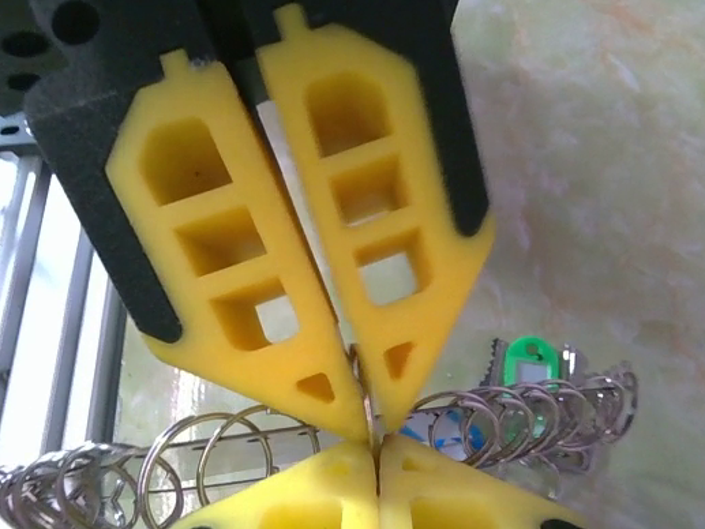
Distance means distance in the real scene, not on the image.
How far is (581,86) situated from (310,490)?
0.289 m

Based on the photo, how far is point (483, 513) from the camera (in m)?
0.069

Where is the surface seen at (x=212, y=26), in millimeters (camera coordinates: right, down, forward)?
(-19, -33, 72)

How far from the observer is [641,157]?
0.892 ft

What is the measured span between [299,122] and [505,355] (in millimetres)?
183

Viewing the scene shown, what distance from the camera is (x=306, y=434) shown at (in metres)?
0.221

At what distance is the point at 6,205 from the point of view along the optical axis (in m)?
0.278

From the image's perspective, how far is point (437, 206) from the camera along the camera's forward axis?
76mm

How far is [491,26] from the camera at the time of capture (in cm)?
31.4

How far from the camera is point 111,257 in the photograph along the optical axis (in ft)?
0.239

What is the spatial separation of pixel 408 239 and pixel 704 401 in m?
0.211

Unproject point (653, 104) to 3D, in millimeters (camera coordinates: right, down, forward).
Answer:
(167, -88, 285)

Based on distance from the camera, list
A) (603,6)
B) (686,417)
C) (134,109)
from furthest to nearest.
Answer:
(603,6) > (686,417) > (134,109)

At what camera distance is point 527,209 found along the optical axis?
0.863ft

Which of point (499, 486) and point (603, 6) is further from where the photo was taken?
point (603, 6)

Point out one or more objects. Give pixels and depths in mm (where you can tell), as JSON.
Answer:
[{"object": "keyring", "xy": [543, 412]}, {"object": "green tag", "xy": [527, 359], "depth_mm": 222}]

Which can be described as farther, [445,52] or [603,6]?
[603,6]

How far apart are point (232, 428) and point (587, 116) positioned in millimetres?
241
